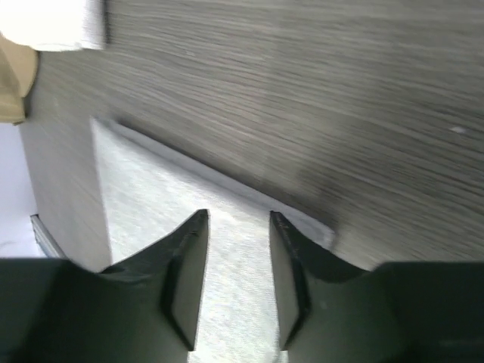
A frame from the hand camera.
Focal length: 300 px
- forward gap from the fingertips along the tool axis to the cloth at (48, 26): 199 millimeters.
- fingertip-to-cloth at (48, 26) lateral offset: Left: 178 millimeters.
